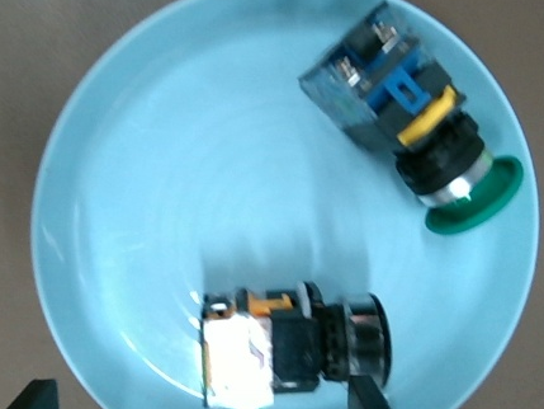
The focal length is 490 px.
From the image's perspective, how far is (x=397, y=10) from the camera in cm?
17.2

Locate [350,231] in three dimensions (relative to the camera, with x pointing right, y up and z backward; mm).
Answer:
(31, -11, -199)

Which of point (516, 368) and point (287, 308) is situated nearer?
point (287, 308)

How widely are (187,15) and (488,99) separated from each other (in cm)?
11.2

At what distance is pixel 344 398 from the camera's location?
0.207 m

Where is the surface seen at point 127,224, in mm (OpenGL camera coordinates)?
(-56, -8, -186)

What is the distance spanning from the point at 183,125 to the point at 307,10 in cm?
6.1

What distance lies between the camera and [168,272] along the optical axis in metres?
0.191

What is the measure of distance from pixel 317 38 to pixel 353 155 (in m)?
0.046

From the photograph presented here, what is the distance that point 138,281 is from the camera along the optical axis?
18.9cm

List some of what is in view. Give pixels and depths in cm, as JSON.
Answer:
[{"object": "orange switch", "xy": [292, 347], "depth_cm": 17.1}, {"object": "light blue plate", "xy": [118, 147], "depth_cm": 18.1}, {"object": "green cap", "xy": [476, 197], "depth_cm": 17.5}]

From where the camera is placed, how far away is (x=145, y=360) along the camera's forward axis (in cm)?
19.3

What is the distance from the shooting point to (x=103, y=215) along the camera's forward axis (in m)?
0.183

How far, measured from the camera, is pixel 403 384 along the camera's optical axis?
207 millimetres

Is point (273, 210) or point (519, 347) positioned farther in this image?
point (519, 347)

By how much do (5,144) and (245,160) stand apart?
0.091m

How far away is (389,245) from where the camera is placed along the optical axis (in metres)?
0.202

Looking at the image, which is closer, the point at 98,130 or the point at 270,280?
the point at 98,130
